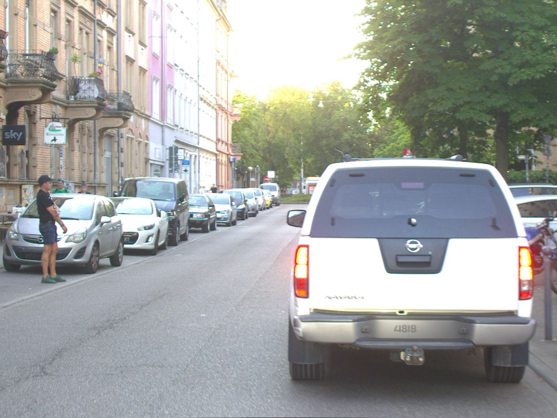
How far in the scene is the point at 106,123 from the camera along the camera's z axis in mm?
46965

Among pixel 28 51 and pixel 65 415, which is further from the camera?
pixel 28 51

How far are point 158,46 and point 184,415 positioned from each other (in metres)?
54.0

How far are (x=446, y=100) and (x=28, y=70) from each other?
12.5 m

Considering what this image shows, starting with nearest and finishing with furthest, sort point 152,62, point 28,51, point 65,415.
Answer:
point 65,415 → point 28,51 → point 152,62

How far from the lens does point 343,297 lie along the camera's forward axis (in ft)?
27.8

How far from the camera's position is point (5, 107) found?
98.5ft

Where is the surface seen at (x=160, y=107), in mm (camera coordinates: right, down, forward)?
(-6102, -5212, 61716)

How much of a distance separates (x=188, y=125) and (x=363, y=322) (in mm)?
64603

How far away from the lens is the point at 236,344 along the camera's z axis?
11.7 meters

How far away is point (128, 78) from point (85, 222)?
100ft

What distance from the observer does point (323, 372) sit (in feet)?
30.5

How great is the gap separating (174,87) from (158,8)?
20.0ft

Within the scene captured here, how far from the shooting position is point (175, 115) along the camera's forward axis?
2612 inches

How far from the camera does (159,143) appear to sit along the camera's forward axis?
6085cm

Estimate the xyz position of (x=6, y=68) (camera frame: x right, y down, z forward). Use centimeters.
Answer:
(-666, -342, 2916)

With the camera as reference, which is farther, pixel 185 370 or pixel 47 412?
pixel 185 370

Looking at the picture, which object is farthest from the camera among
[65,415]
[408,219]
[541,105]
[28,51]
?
[28,51]

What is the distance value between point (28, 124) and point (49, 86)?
1342 millimetres

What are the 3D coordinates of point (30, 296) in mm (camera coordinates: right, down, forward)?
(-3468, 1220, 16664)

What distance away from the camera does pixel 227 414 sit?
317 inches

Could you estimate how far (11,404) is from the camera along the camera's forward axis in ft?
28.0
